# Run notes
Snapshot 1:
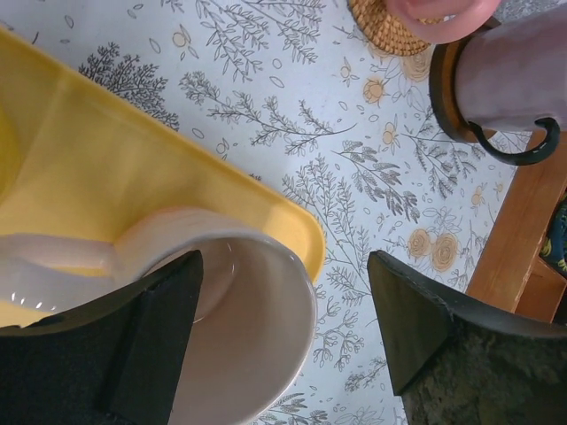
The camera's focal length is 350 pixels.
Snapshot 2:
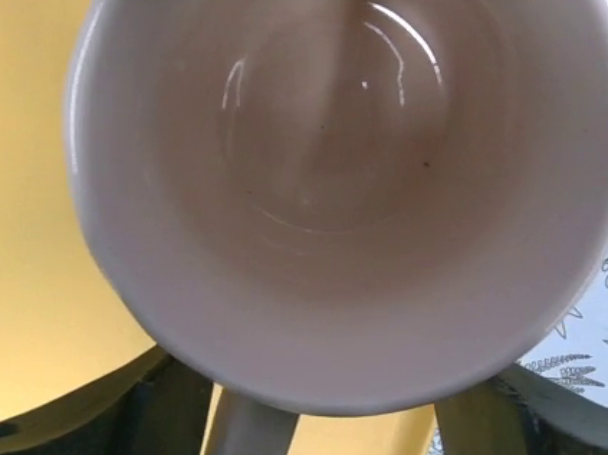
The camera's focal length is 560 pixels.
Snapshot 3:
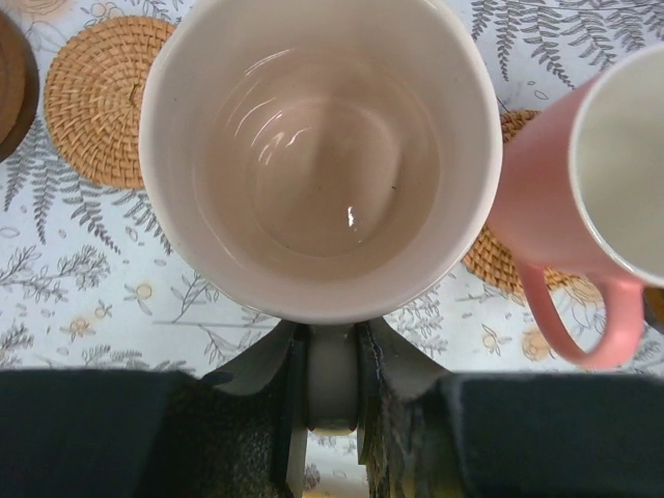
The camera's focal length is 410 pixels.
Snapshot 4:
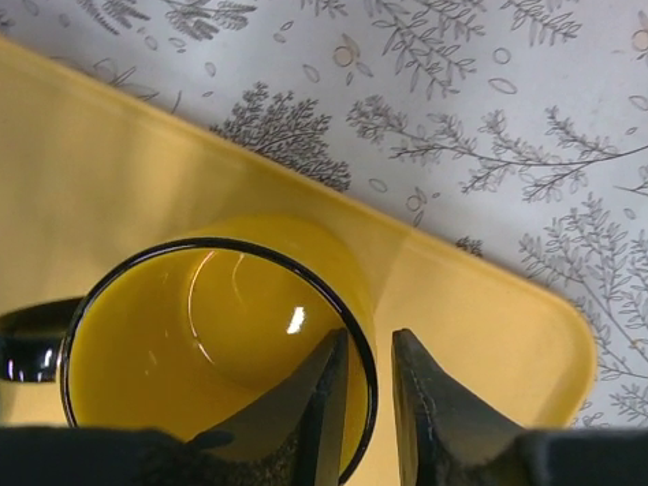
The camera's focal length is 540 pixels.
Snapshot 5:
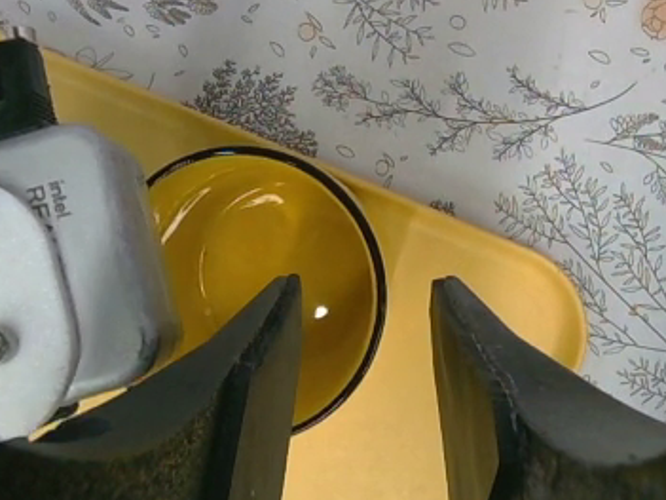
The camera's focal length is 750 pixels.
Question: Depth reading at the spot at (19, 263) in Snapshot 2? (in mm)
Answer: About 182 mm

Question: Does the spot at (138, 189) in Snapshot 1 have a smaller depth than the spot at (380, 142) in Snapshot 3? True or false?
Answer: False

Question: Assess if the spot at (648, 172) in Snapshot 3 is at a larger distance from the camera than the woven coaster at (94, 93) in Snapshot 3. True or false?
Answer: False

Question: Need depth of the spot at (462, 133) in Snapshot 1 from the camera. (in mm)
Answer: About 303 mm

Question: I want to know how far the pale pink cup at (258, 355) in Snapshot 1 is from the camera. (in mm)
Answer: About 176 mm

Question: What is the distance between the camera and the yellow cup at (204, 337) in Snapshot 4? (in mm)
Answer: About 227 mm

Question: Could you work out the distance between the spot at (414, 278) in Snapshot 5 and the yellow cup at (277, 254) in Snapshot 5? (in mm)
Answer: About 56 mm

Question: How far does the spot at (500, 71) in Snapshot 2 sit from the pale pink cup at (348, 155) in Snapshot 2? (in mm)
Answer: About 52 mm

